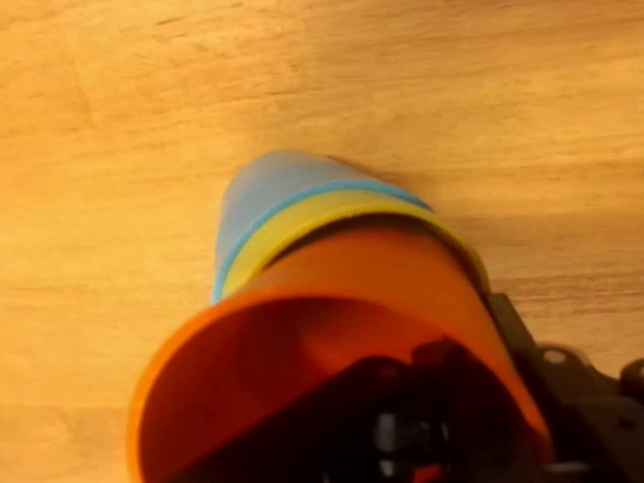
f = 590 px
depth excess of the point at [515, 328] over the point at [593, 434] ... 4.9 cm
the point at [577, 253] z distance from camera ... 23.1 cm
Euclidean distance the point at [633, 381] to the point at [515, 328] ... 3.2 cm
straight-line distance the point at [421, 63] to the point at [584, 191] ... 7.9 cm
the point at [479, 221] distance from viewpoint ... 23.9 cm
